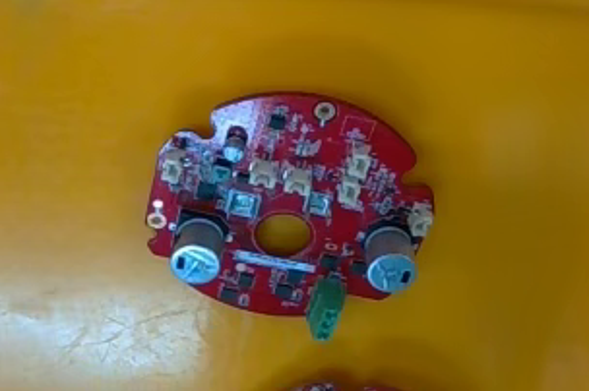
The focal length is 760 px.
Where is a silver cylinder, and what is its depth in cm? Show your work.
Pixel: (198, 248)
Edges: (191, 285), (202, 220)
Span in the image = √((202 - 191)² + (285 - 220)²) = 66 px
True span ≈ 2.1 cm
Depth = focal length × true span / span in the image = 760 × 2.1 / 66 = 24.2 cm
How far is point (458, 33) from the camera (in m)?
0.24
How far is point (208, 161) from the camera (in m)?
0.24
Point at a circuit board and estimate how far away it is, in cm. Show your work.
Pixel: (343, 175)
Edges: (148, 204), (433, 204)
Span in the image = 433 - 148 = 285 px
True span ≈ 9.3 cm
Depth = focal length × true span / span in the image = 760 × 9.3 / 285 = 24.8 cm
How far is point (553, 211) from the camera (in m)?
0.27
